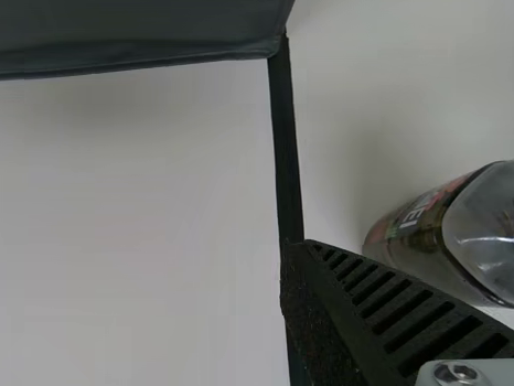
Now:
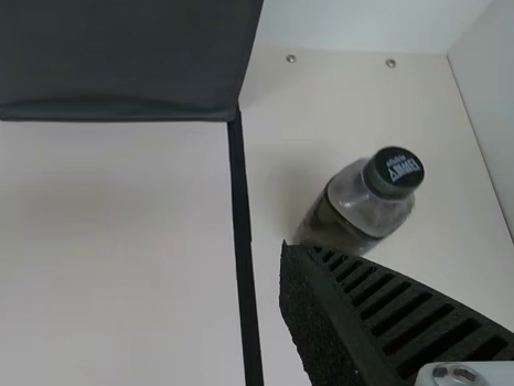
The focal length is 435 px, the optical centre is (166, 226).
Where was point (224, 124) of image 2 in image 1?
[263, 60]
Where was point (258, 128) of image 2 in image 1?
[315, 66]
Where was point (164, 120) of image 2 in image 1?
[176, 65]
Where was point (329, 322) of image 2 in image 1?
on the gripper
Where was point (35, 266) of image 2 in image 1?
[14, 297]
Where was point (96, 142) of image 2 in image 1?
[80, 108]
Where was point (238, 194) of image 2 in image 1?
[285, 177]
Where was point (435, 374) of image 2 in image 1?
on the gripper
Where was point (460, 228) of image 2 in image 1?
out of view
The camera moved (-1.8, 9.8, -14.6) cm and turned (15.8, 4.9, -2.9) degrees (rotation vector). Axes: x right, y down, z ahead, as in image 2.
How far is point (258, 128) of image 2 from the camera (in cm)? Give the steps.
Same point in image 1: (315, 66)
Lens distortion: small
Without the rotation = (315, 66) rotated by (-15.8, -4.9, 2.9) degrees = (272, 201)
Parallax in y = 201 - 128 = 73 px
Pixels from centre = 201 - 226 = -25 px
Depth = (focal length × move down - pixels from centre × move ahead) / parallax = (435 × 9.8 - (-25) × (-14.6)) / 73 = (4263 - 365) / 73 = 3898 / 73 = 53.4 cm
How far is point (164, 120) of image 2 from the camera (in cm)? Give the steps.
Same point in image 1: (176, 65)
Lens distortion: small
Without the rotation = (176, 65) rotated by (-15.8, -4.9, 2.9) degrees = (144, 191)
Parallax in y = 191 - 120 = 71 px
Pixels from centre = 191 - 226 = -35 px
Depth = (focal length × move down - pixels from centre × move ahead) / parallax = (435 × 9.8 - (-35) × (-14.6)) / 71 = (4263 - 511) / 71 = 3752 / 71 = 52.8 cm
